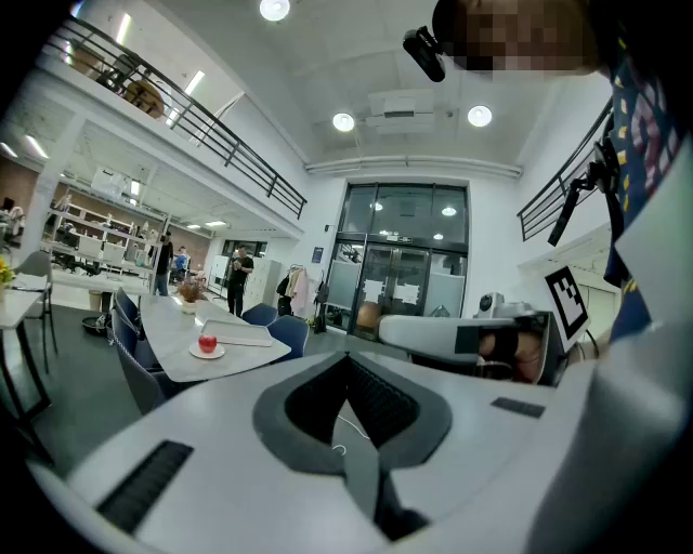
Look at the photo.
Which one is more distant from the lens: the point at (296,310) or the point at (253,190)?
point at (296,310)

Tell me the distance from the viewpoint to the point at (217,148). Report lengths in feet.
6.7

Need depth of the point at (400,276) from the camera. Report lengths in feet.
12.1

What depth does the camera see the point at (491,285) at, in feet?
8.8

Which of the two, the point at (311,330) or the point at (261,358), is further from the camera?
point at (311,330)

